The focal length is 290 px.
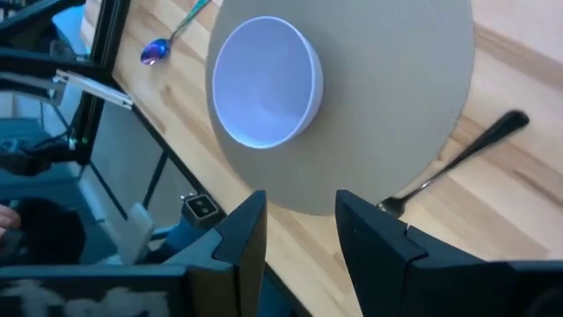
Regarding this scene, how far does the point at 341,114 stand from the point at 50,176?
3.446m

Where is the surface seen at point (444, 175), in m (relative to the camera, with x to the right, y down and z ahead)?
(0.173, 0.021, 0.299)

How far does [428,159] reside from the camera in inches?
12.00

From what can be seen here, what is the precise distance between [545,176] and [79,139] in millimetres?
912

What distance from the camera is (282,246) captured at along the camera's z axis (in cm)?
43.3

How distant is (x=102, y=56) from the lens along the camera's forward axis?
64.0cm

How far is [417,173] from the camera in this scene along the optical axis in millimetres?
313

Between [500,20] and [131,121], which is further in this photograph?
[131,121]

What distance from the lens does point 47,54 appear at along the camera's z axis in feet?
1.873

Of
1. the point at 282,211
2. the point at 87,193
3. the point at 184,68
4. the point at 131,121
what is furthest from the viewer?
the point at 87,193

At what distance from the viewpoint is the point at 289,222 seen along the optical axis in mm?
420

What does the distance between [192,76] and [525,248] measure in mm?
508

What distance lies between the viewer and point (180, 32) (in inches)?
20.00

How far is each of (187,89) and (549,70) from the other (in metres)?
0.483

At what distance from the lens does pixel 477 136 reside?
0.914ft

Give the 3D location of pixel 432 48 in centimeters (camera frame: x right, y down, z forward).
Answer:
(15.6, -10.9, 29.1)

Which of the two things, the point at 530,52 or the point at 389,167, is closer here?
the point at 530,52

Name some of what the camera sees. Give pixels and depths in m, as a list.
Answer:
- spoon (155, 51): 0.525 m
- fork (457, 163): 0.290 m
